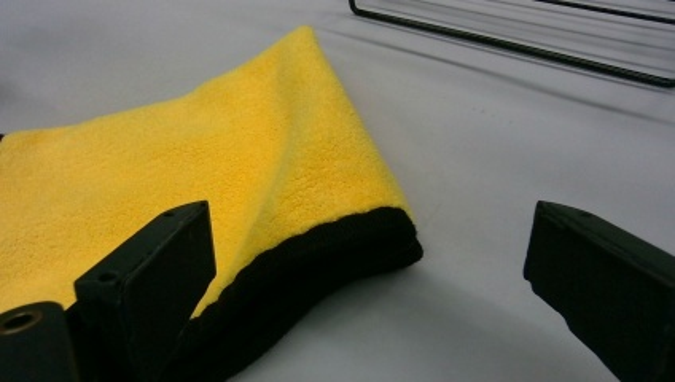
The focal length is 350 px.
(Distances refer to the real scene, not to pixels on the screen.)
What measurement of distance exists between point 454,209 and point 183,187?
0.422ft

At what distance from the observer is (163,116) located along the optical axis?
0.199m

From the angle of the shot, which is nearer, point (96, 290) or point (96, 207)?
point (96, 290)

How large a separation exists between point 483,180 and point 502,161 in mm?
15

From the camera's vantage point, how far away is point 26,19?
0.337m

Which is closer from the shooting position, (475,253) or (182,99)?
(475,253)

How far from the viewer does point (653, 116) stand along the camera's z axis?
0.542 ft

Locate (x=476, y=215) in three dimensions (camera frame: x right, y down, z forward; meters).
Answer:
(0.061, 0.011, 0.150)

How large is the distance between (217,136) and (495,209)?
14.2cm

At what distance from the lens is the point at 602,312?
0.071 metres

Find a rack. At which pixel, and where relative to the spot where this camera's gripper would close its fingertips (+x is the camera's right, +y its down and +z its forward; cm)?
(510, 43), offset (9.6, -9.6, 9.6)

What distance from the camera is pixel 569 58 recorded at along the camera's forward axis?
0.637ft

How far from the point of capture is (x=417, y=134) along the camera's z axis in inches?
7.12

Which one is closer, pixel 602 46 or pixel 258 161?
pixel 258 161

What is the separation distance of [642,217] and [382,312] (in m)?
0.112

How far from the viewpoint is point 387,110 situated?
194 mm

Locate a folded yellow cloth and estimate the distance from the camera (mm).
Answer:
[183, 167], 175 mm

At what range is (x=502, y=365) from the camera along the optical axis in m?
0.117

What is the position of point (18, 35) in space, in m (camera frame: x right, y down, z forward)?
(-0.295, -0.143, 0.319)

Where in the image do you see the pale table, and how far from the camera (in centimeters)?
(492, 159), 16.5 centimeters
